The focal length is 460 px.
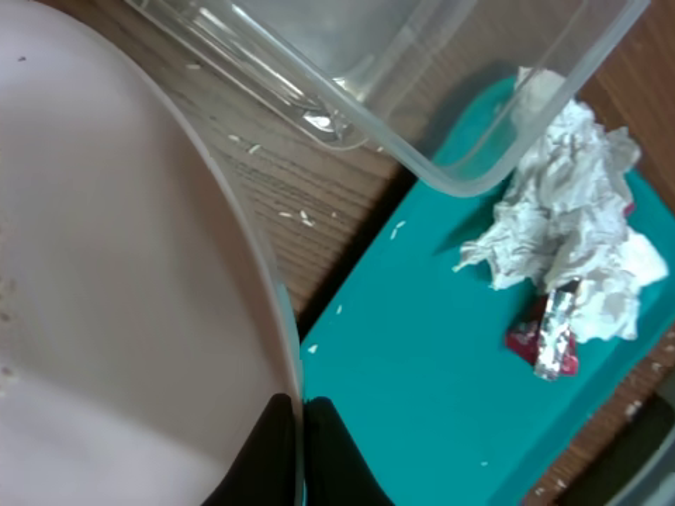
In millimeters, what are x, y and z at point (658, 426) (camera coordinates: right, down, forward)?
(312, 170, 467)

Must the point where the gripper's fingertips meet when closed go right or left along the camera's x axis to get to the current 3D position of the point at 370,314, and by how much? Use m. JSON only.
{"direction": "right", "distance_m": 0.029}

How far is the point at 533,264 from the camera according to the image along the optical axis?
0.31m

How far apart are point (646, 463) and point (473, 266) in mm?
323

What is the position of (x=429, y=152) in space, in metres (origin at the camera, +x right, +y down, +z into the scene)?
(0.049, -0.055, 0.253)

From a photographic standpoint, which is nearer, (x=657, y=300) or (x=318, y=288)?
(x=318, y=288)

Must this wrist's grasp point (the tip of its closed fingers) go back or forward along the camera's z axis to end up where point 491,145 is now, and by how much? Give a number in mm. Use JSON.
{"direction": "forward", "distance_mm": 62}

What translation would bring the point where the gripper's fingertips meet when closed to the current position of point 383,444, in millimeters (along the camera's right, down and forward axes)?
(42, 109, 248)

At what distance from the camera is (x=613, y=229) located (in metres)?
0.28

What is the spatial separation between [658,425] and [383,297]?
365 mm

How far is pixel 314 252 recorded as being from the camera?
0.26 metres

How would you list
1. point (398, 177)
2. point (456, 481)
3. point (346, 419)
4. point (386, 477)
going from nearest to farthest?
point (398, 177), point (346, 419), point (386, 477), point (456, 481)

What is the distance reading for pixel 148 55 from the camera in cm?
18.7

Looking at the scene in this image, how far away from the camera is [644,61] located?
303 millimetres

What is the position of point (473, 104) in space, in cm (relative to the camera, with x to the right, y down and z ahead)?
(7.1, -7.8, 24.7)

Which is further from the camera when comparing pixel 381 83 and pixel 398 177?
pixel 398 177

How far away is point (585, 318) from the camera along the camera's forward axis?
0.33m

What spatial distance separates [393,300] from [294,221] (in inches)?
3.43

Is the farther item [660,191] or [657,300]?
[657,300]

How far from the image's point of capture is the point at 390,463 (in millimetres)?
354

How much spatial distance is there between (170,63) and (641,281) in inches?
14.17

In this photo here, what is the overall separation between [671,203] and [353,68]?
0.30 m

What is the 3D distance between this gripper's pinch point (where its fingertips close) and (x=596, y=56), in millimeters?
143

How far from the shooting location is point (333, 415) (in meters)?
0.08

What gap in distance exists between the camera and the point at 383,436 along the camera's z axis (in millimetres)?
338

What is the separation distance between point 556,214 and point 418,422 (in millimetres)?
178

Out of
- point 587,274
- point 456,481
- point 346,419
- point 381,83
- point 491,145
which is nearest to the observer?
point 491,145
